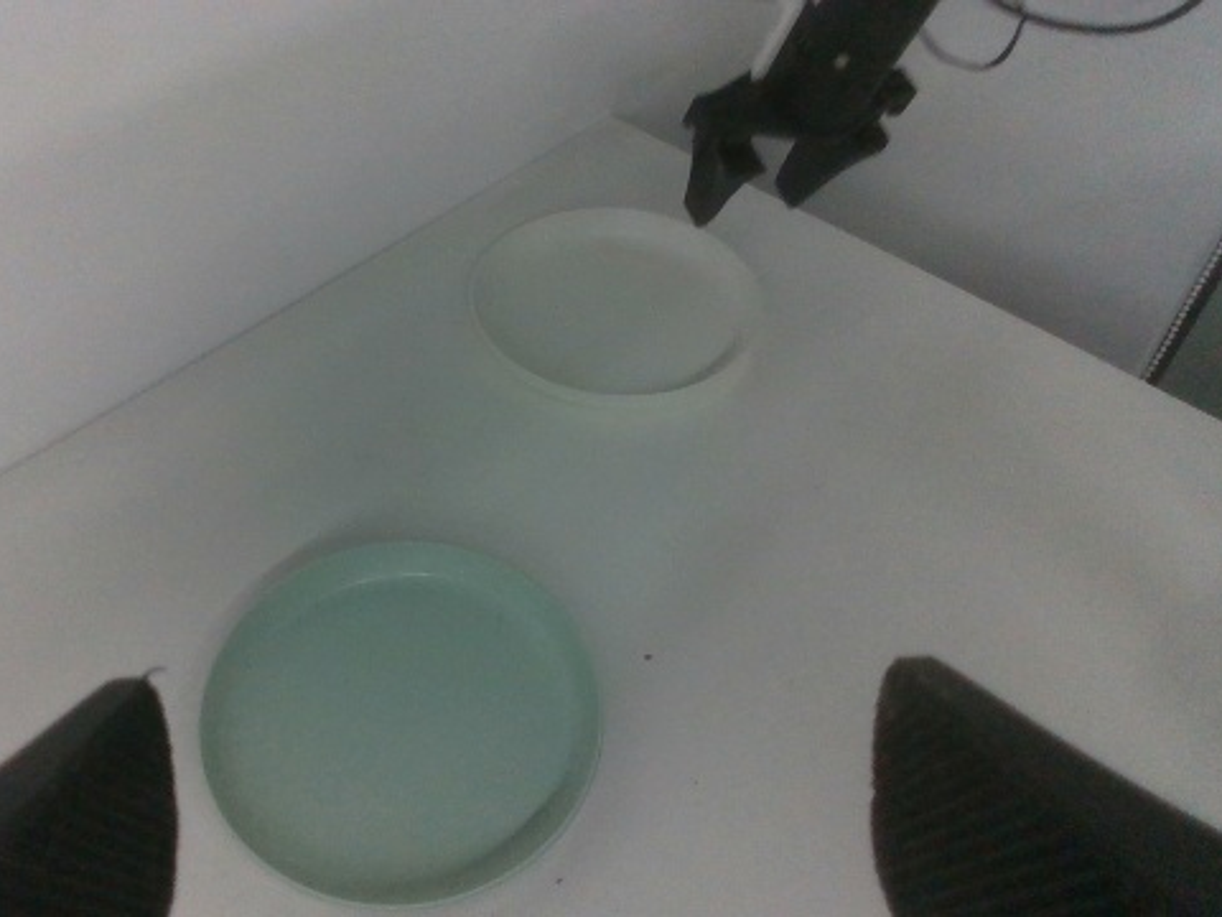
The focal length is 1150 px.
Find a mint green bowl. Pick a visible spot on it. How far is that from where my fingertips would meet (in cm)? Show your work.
Where the fingertips would meet: pixel (521, 759), depth ≈ 11.9 cm
Mint green bowl: pixel (400, 722), depth ≈ 57.0 cm
Ahead = object depth − fingertip depth = 57.0 − 11.9 = 45.1 cm
Right of the fingertips ≈ -4.4 cm
Down from the fingertips ≈ 9.9 cm
Distance = √(ahead² + right² + down²) = √(45.1² + (-4.4)² + 9.9²) = 46.4 cm
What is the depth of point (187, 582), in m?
0.637
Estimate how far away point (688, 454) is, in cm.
67.9
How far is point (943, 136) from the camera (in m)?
0.879
